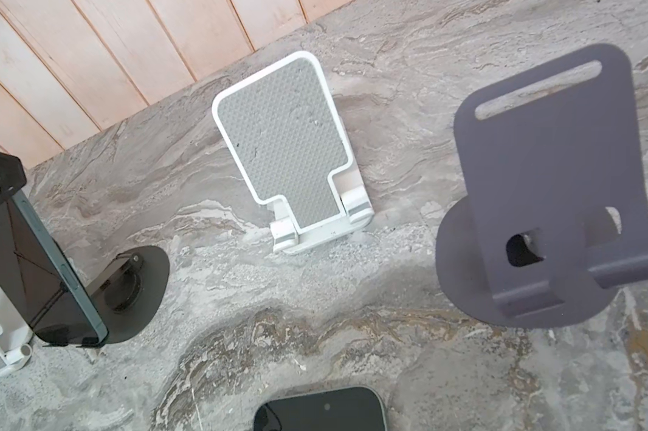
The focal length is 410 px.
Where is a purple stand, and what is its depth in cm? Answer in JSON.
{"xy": [543, 196], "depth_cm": 15.5}
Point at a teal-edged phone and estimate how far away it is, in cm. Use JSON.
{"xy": [51, 284], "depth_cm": 26.6}
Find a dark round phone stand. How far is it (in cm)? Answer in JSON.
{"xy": [139, 284], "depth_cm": 33.1}
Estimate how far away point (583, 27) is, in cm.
27.0
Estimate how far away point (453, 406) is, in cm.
19.2
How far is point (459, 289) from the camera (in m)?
0.22
